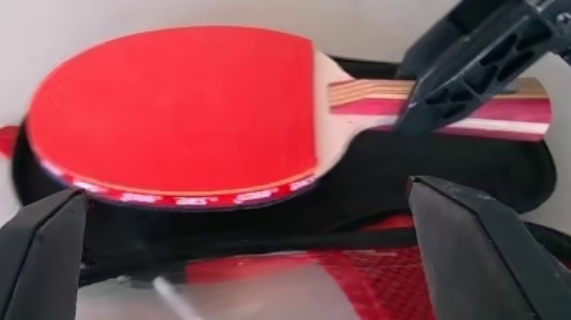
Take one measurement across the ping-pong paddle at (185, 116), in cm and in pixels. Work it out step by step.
True size ≈ 18.1 cm
Endpoints: (31, 109), (388, 126)
Size in the image = sqrt((388 - 31)^2 + (126 - 109)^2) = 357 px
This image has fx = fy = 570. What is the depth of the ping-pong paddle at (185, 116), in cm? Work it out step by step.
Distance from the camera = focal length * true size / size in the image = 570 * 18.1 / 357 = 28.9 cm
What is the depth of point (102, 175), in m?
0.26
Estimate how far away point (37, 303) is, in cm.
9.4
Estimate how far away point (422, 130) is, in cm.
27.5
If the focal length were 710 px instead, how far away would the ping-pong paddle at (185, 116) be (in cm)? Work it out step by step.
Distance from the camera = focal length * true size / size in the image = 710 * 18.1 / 357 = 36.0 cm
